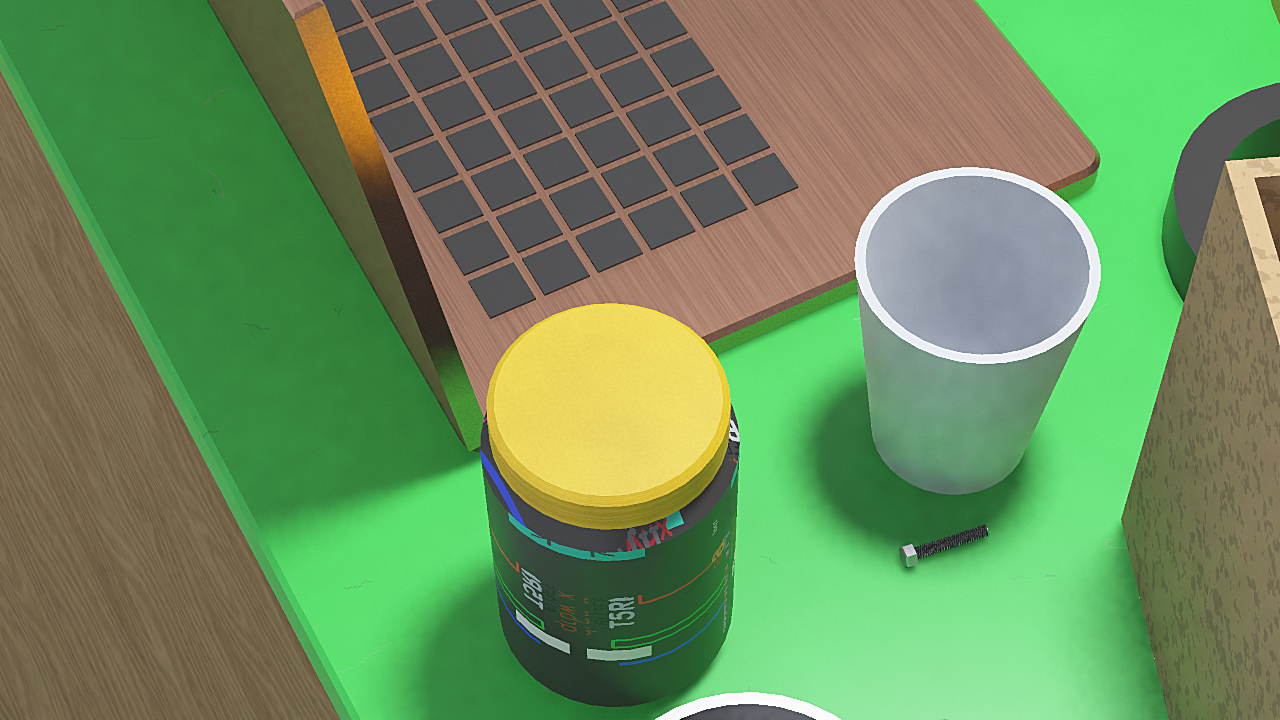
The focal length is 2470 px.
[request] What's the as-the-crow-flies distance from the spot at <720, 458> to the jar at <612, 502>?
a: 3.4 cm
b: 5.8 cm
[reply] a: 3.4 cm
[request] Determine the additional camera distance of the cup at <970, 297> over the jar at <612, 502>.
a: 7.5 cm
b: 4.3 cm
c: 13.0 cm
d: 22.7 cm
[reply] c: 13.0 cm
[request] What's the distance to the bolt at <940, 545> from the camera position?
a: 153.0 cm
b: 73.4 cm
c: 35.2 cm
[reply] b: 73.4 cm
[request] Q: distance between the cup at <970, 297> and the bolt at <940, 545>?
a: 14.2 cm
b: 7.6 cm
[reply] b: 7.6 cm
